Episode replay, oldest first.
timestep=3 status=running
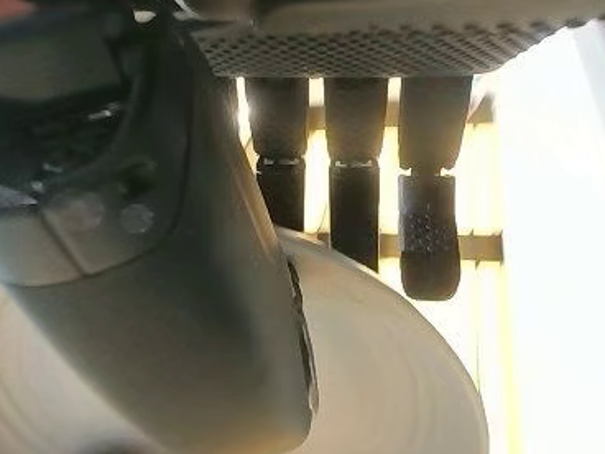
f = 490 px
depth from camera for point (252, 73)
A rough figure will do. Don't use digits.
nine centimetres
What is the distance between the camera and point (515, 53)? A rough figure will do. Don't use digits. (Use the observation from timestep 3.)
eight centimetres
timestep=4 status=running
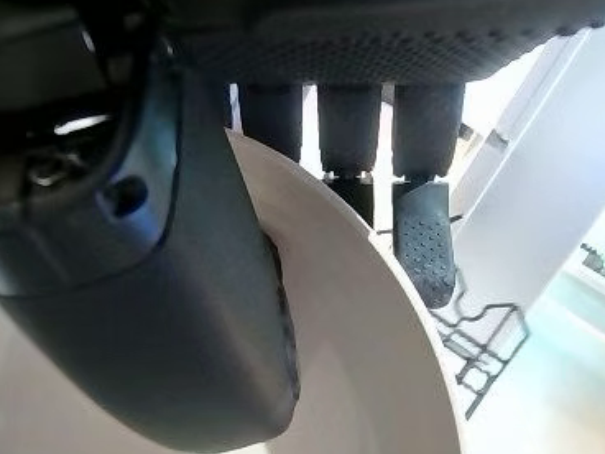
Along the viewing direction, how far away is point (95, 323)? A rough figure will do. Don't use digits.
six centimetres
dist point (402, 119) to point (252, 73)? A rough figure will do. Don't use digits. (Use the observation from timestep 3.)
six centimetres
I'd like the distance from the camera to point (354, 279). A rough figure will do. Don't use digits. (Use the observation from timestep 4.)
eleven centimetres
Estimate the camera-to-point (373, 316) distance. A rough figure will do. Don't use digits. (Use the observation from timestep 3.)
thirteen centimetres
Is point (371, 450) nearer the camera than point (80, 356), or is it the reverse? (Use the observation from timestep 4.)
point (80, 356)
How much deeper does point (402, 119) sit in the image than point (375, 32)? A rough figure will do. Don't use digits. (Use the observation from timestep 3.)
seven centimetres
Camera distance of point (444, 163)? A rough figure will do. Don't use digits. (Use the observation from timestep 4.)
thirteen centimetres
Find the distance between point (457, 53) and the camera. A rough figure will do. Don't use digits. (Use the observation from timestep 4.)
seven centimetres
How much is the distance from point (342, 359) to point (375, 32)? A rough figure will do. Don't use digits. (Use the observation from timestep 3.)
eleven centimetres
